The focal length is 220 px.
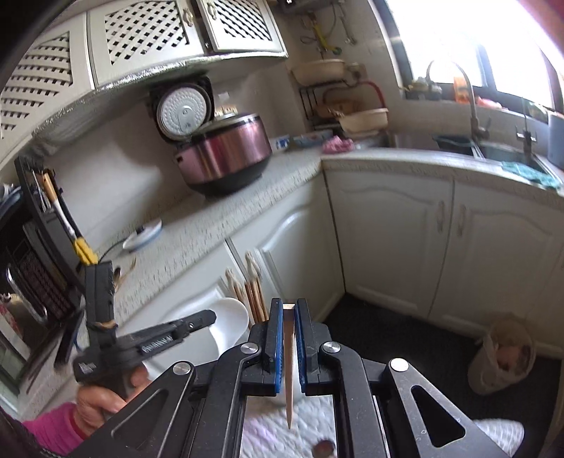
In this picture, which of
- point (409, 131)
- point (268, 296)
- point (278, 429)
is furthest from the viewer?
point (409, 131)

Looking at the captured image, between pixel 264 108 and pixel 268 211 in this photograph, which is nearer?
pixel 268 211

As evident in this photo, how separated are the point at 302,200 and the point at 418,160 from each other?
388 millimetres

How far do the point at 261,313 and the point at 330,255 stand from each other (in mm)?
613

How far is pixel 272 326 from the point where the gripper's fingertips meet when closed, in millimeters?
35

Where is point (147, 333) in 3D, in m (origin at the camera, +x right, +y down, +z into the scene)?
(-0.118, 0.073, 0.152)

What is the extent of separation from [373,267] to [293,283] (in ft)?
1.208

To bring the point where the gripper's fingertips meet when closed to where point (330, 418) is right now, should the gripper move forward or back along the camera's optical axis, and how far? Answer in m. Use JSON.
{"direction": "forward", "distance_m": 0.172}

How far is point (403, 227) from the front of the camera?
66.0 centimetres

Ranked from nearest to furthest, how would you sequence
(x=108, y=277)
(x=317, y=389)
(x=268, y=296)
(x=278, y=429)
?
(x=317, y=389)
(x=108, y=277)
(x=278, y=429)
(x=268, y=296)

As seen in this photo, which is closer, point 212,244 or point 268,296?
point 212,244

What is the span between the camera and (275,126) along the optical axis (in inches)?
42.52

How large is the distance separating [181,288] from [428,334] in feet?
3.315

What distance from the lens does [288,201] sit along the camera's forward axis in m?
0.649

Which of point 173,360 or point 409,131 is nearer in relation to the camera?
point 173,360

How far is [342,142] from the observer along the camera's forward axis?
697 millimetres

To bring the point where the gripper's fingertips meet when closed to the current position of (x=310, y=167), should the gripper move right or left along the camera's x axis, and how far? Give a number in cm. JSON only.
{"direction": "right", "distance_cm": 8.4}

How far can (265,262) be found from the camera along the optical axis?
25.12 inches

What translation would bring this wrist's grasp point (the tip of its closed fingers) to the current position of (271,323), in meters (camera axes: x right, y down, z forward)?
(-0.006, -0.002, -0.032)

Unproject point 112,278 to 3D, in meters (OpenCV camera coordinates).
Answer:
(-0.159, 0.027, 0.156)

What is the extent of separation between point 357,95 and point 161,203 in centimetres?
110.7

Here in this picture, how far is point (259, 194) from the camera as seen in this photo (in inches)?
21.72

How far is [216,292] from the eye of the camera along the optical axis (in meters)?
0.534

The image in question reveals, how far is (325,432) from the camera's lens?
0.279 metres

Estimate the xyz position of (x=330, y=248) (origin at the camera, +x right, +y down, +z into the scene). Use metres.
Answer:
(0.197, -0.005, 0.898)

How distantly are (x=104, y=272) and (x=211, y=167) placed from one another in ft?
1.544

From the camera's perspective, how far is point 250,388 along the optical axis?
66 mm
